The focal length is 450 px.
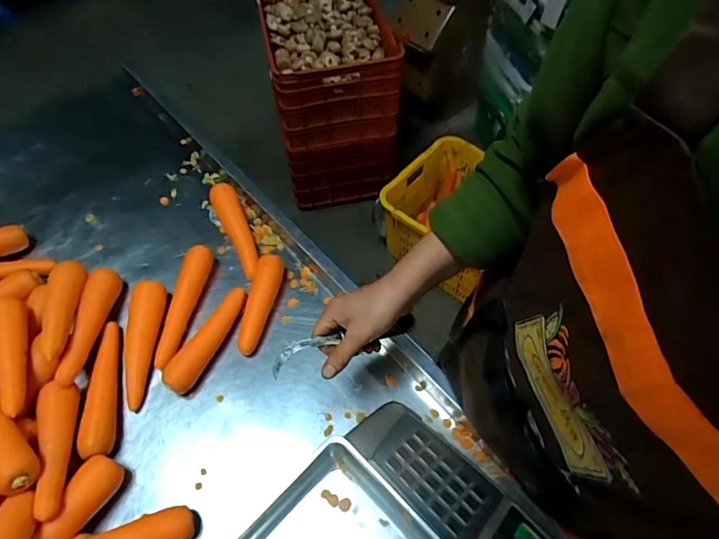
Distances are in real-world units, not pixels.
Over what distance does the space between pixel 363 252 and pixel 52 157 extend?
1.056m

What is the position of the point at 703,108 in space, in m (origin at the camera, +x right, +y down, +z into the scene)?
(0.143, -0.067, 0.194)

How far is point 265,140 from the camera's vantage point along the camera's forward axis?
1.971 meters

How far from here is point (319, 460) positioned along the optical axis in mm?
456

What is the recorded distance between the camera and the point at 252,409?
2.028 feet

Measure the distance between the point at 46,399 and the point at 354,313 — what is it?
1.392 feet

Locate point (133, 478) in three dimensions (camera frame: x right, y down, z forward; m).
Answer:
(-0.291, 0.269, 0.568)

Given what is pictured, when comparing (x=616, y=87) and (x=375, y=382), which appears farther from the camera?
(x=375, y=382)

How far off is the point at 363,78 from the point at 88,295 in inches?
41.55

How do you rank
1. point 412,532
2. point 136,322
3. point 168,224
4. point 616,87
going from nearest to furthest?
point 616,87 → point 412,532 → point 136,322 → point 168,224

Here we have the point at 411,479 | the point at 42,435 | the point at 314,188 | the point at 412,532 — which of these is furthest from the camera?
the point at 314,188

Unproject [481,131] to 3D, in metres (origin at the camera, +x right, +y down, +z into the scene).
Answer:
(0.550, -0.624, 2.071)

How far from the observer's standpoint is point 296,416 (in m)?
0.607

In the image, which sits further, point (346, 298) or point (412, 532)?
point (346, 298)

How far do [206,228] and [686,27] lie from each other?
2.378 feet

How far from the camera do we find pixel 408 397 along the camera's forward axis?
623 millimetres

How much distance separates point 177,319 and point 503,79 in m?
1.459

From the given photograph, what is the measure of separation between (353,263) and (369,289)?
4.025 feet

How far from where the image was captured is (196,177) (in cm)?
85.6

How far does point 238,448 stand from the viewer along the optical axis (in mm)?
588

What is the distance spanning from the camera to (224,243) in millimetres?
771

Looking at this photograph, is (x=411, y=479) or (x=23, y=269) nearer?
(x=411, y=479)

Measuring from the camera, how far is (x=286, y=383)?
634mm
